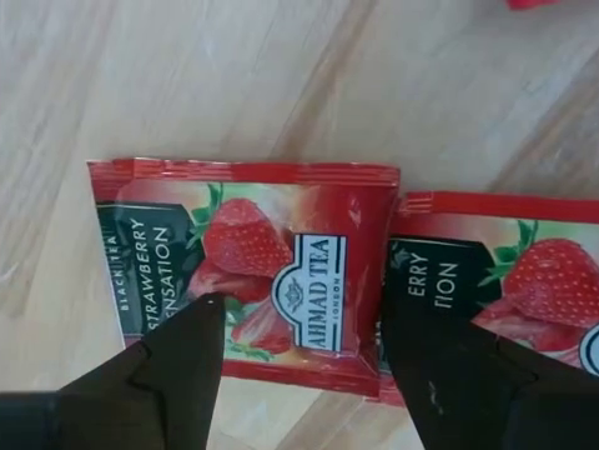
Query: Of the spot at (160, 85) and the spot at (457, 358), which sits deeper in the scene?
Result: the spot at (160, 85)
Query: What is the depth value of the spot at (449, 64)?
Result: approximately 3.6 inches
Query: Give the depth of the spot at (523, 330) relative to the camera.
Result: approximately 3.8 inches
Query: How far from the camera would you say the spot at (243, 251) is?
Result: approximately 4.0 inches
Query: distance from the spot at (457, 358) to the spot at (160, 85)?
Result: approximately 3.6 inches
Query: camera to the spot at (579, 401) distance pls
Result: approximately 2.0 inches
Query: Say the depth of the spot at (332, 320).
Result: approximately 4.0 inches
